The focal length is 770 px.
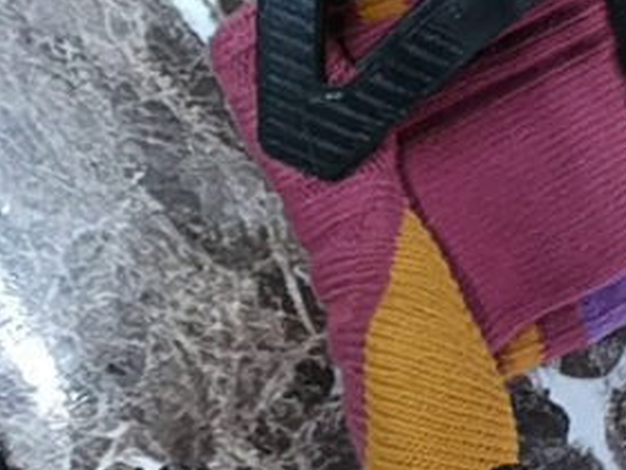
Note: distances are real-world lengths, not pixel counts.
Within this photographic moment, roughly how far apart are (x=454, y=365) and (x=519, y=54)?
0.213ft

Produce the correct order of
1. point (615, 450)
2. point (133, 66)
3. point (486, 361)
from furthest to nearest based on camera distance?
1. point (615, 450)
2. point (133, 66)
3. point (486, 361)

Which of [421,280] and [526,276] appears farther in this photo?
[526,276]

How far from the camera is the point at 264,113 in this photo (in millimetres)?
125

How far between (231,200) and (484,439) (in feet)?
0.214

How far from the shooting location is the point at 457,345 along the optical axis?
12.3 cm

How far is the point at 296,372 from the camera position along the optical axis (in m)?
0.151

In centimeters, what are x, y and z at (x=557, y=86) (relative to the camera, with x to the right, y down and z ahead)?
(4.9, -3.0, 14.7)

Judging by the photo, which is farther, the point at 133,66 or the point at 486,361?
the point at 133,66

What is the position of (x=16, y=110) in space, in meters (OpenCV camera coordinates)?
(-0.058, -0.024, 0.140)

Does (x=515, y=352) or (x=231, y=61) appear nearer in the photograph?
(x=231, y=61)

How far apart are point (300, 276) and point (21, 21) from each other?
0.245 feet

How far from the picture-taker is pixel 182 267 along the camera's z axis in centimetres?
14.6

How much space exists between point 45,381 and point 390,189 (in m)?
0.076

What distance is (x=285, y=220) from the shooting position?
0.149 metres

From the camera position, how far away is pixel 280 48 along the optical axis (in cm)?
11.8

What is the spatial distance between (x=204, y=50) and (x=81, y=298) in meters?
0.054

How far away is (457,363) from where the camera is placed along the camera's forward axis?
0.122 meters

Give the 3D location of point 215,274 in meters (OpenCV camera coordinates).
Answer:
(-0.019, 0.008, 0.147)

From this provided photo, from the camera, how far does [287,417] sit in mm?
151

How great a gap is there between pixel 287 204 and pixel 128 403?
51mm

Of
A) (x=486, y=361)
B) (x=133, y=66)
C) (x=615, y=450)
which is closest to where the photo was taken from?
(x=486, y=361)

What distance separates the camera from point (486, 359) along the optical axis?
12.3 cm
